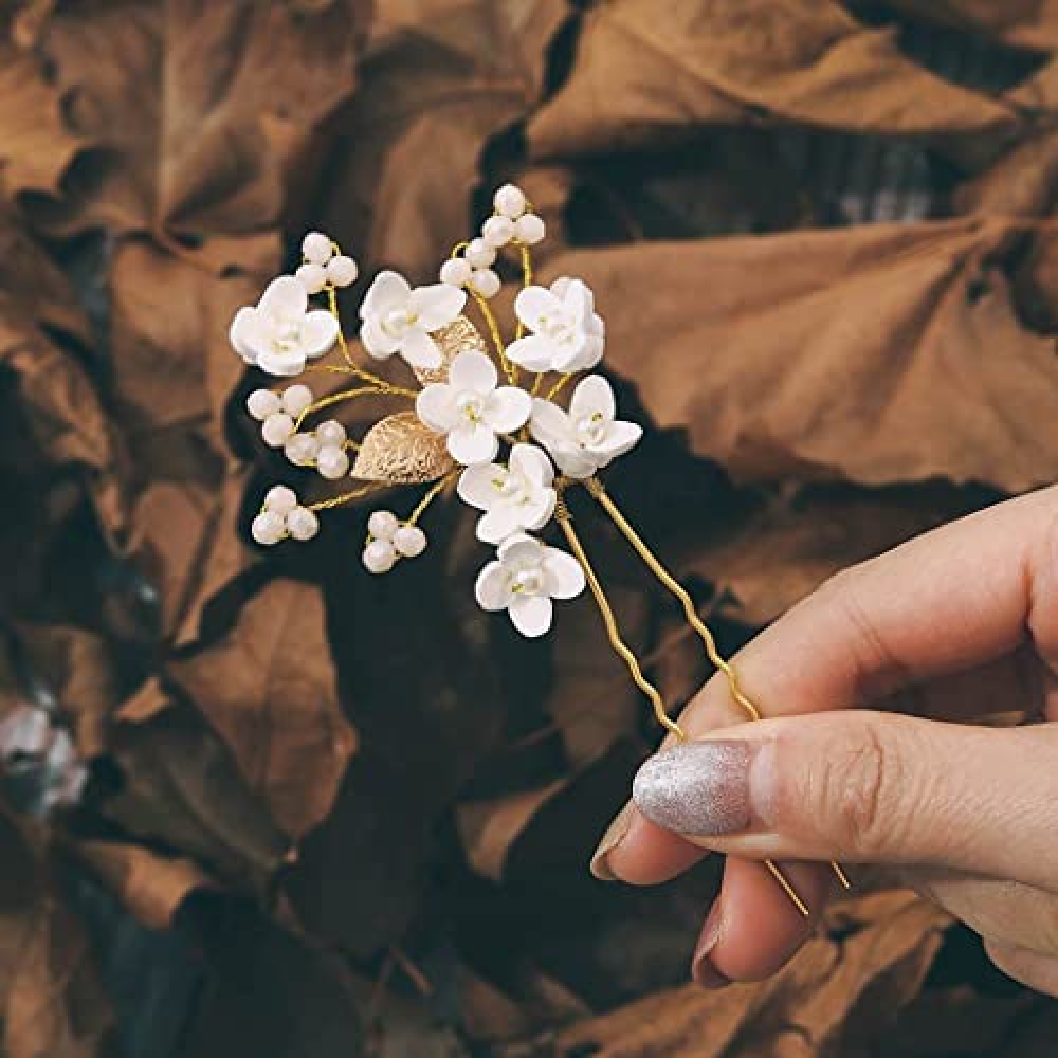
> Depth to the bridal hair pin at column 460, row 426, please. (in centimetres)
30.8 cm
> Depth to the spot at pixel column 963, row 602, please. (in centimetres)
35.1 cm
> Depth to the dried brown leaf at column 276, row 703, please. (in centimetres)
41.9 cm
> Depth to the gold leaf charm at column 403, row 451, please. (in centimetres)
31.5 cm
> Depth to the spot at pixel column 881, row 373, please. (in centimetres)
41.7 cm
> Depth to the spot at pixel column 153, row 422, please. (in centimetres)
46.2 cm
